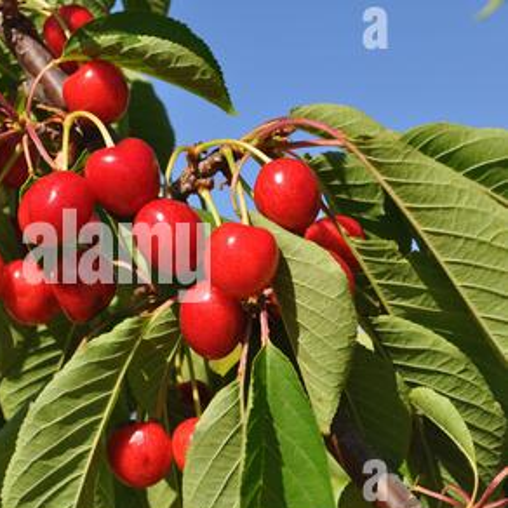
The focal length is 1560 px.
The depth of the ripe cherry near 124,176 is 46.2 cm.
The true width of the red cherry near 169,235 is 2.2 cm.
From the viewpoint of this photo, the red cherry near 169,235 is 44.5 cm away.
